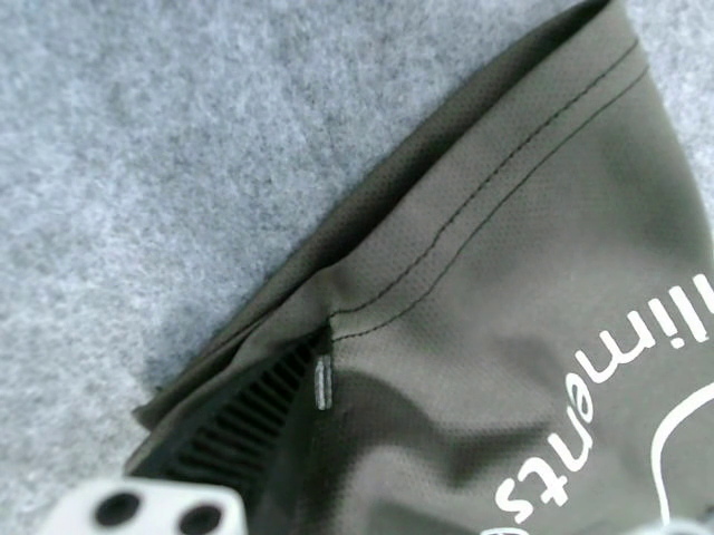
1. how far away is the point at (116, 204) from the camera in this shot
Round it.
0.11 meters
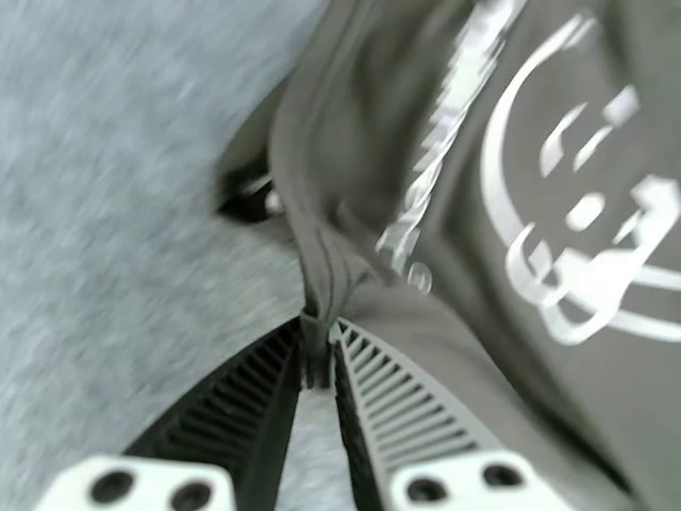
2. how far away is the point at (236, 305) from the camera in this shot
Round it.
0.19 meters
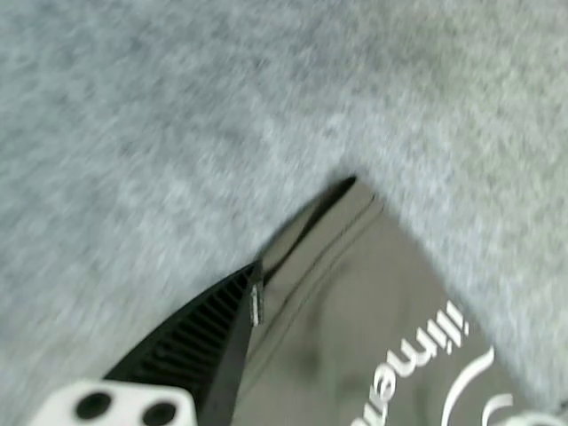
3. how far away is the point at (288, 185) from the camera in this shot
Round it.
0.17 meters
